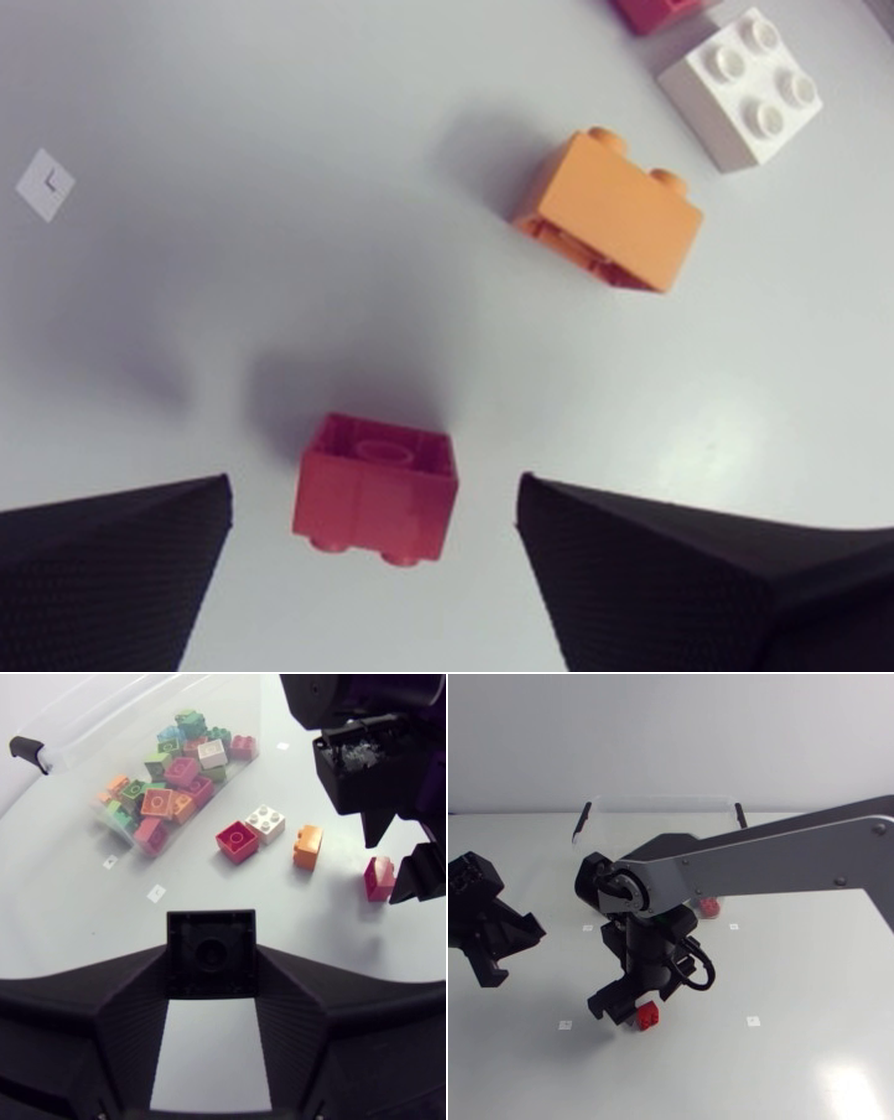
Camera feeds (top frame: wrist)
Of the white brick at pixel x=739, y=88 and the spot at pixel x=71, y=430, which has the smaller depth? The white brick at pixel x=739, y=88.
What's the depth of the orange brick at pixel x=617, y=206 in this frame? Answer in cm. Looks like 10.3 cm.
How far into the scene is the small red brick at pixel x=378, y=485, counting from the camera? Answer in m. Looks like 0.107 m.
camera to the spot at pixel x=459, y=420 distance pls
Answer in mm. 139 mm from the camera.
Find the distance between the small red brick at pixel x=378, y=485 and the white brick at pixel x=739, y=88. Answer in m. roughly 0.123 m
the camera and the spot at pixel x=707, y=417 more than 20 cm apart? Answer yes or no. no
